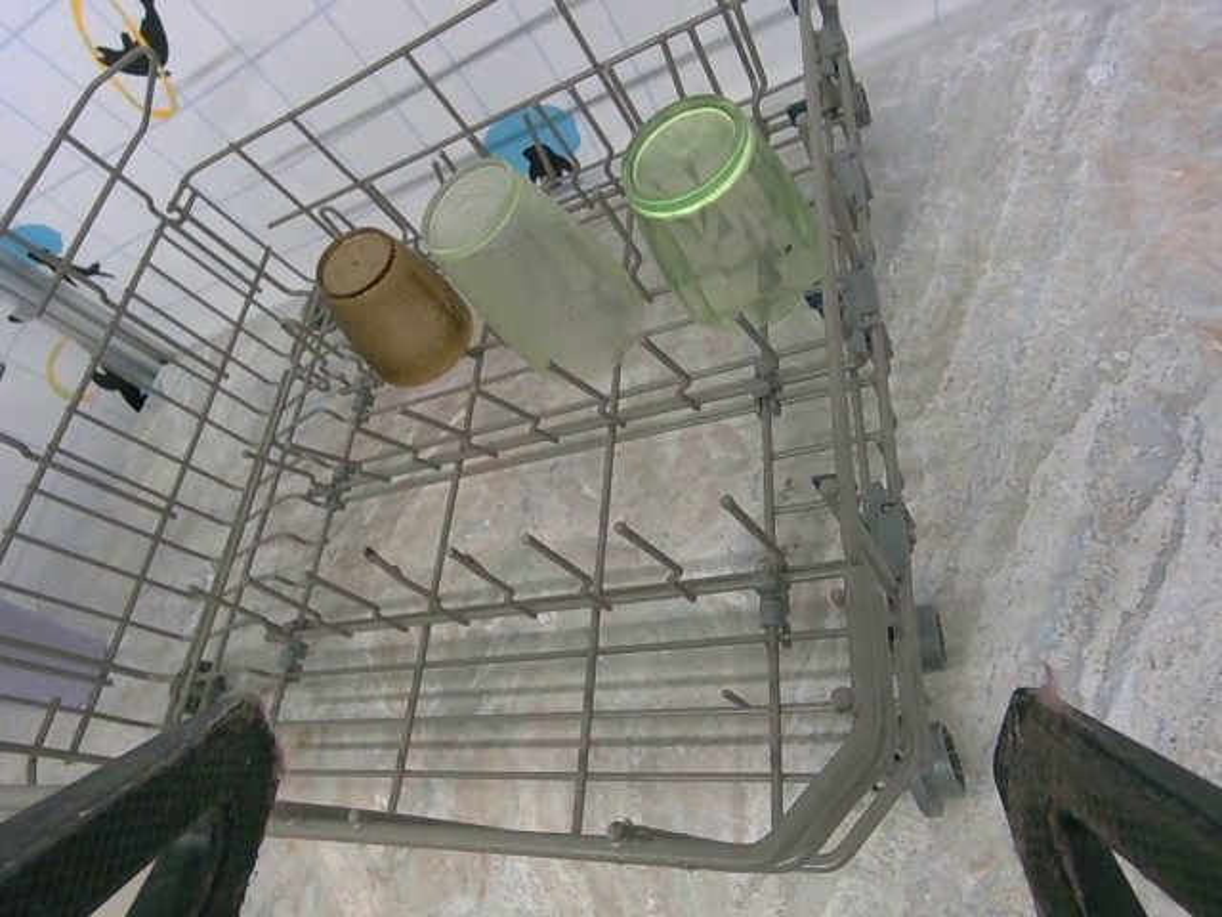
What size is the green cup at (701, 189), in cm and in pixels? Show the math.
Physical size ≈ 11.4 cm
Edges: (650, 119), (790, 310)
Size in the image = √((790 - 650)² + (310 - 119)²) = 237 px
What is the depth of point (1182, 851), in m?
0.064
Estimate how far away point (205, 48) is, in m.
0.568
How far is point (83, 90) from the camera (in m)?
0.604
